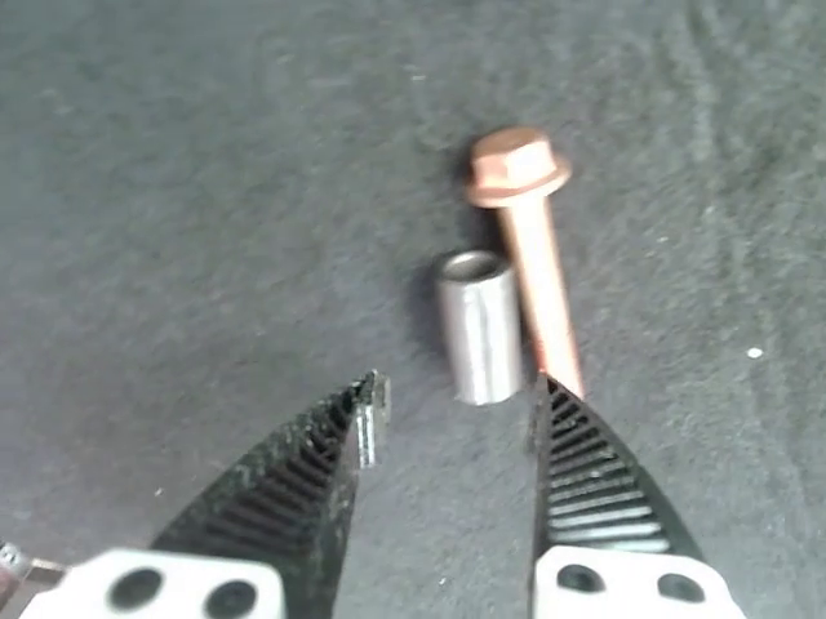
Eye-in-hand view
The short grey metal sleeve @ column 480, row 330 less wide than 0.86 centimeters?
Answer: Nope
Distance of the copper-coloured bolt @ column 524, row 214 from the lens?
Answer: Depth: 14.1 centimeters.
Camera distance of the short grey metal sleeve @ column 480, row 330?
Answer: 15.4 centimeters from the camera.
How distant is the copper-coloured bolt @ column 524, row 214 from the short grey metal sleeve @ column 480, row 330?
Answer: About 3.2 centimeters, straight-line.
